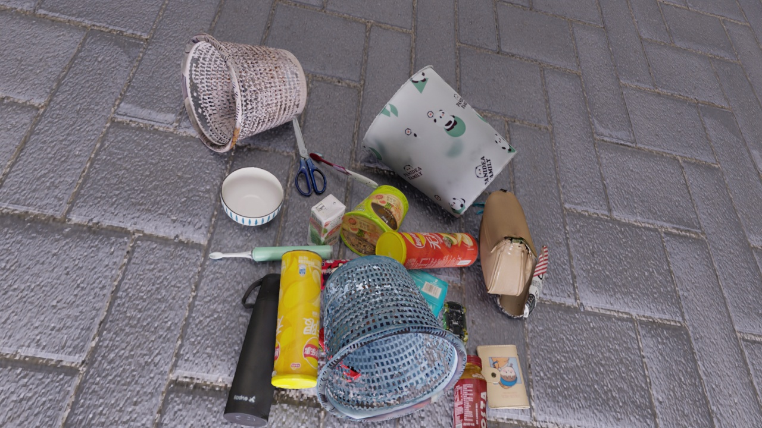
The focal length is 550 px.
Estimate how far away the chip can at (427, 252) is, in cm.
102.5
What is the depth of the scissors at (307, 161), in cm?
113.1
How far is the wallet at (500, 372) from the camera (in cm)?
98.7
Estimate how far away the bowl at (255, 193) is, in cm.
104.1
